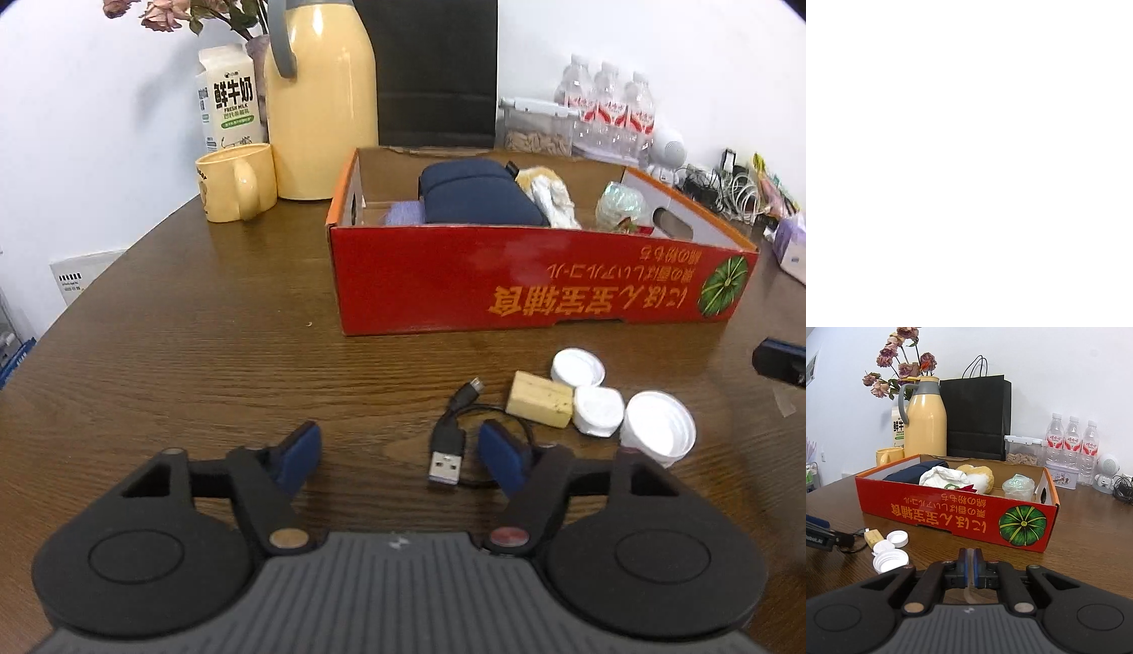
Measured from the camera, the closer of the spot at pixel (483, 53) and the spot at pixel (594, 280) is the spot at pixel (594, 280).
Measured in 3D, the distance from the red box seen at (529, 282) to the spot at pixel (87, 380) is 296mm.
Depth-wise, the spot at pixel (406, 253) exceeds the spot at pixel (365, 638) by 148mm.
